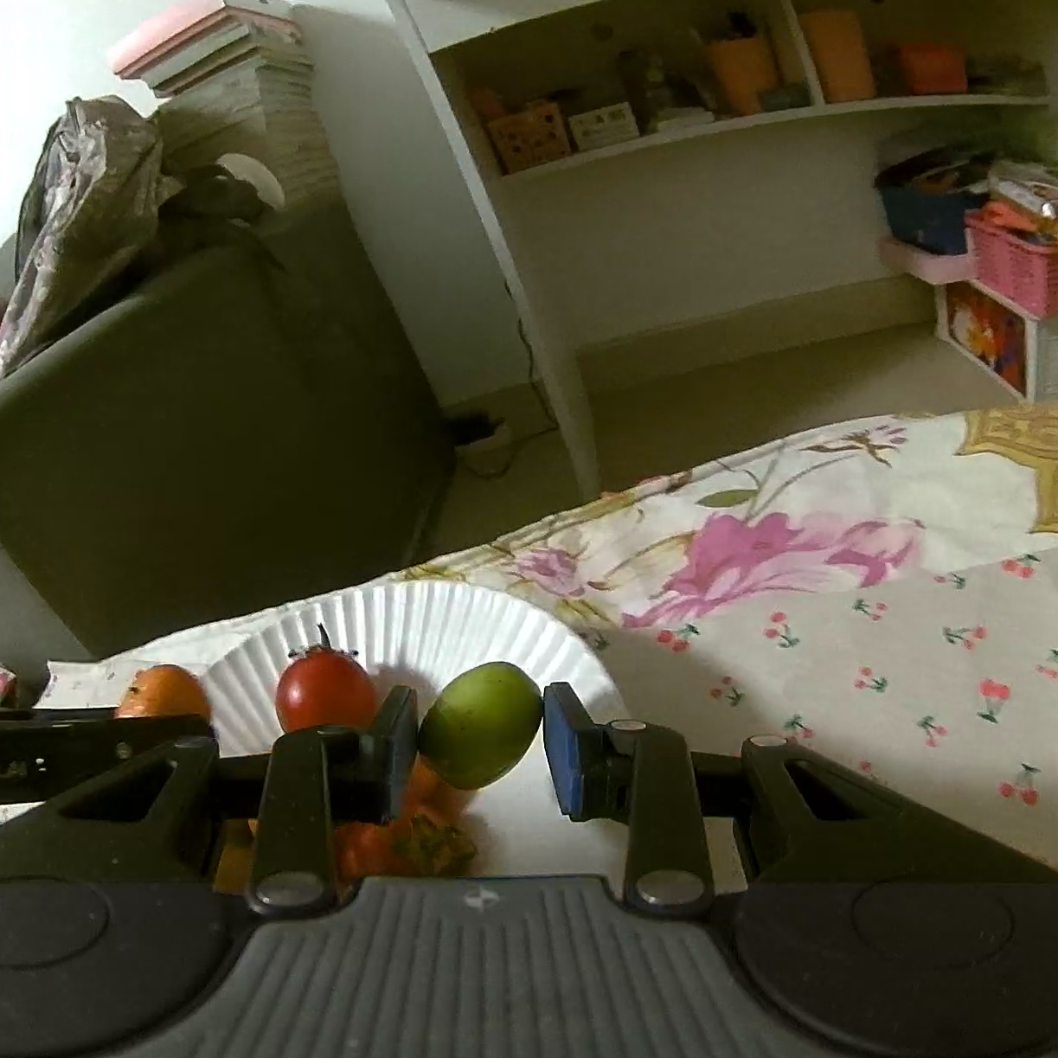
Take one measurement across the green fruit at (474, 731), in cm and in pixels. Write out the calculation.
Real size: about 3.0 cm
Edge pixels: (436, 774), (526, 674)
Apparent size = sqrt((526 - 436)^2 + (774 - 674)^2) = 135 px
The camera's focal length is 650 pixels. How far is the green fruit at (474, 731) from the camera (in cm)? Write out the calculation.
Depth = focal length * real size / apparent size = 650 * 3.0 / 135 = 14.4 cm
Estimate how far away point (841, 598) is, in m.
0.223
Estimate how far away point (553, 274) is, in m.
1.024
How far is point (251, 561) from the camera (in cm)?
54.8
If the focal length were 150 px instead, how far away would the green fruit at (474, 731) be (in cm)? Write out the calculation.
Depth = focal length * real size / apparent size = 150 * 3.0 / 135 = 3.3 cm
